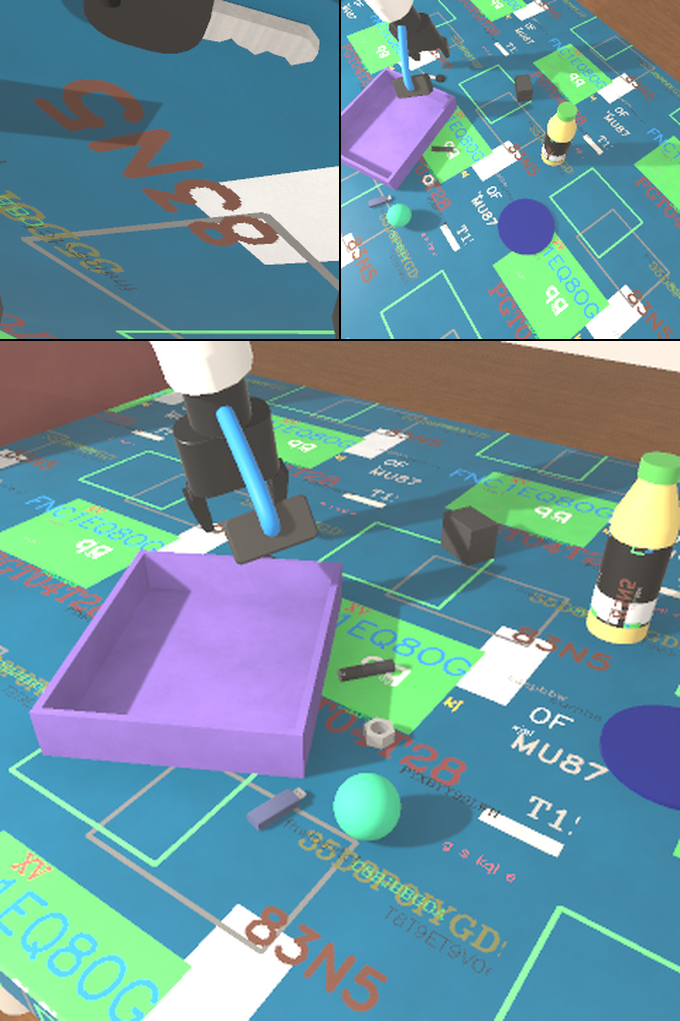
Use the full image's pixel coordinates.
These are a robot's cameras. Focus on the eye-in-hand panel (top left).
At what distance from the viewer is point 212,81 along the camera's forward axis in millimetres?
141

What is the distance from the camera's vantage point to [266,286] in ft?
0.759

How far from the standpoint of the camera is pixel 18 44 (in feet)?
0.470

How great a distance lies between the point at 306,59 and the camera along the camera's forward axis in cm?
12.4

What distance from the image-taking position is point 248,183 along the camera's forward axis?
0.175 m

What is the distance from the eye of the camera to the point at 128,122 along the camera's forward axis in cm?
16.1

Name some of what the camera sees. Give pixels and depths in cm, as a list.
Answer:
- key (179, 7): 11.8 cm

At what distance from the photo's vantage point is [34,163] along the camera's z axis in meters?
0.189

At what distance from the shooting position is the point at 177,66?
139mm
